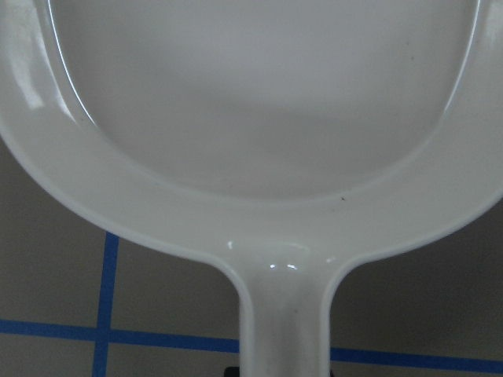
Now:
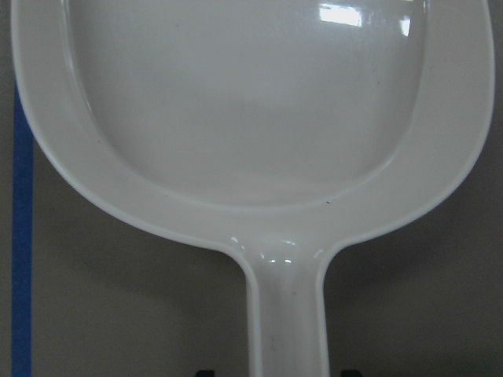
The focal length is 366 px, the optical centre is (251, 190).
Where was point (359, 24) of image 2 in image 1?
out of view
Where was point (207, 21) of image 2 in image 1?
out of view
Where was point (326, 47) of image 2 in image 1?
out of view
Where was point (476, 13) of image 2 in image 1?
out of view
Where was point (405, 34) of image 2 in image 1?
out of view
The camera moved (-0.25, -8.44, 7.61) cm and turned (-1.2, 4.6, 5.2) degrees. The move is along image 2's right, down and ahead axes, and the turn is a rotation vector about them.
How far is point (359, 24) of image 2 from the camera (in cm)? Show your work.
Same point in image 1: out of view, so can't triangulate
Depth ≈ 20.6 cm
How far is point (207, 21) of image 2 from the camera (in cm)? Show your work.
Same point in image 1: out of view, so can't triangulate
Depth ≈ 19.6 cm
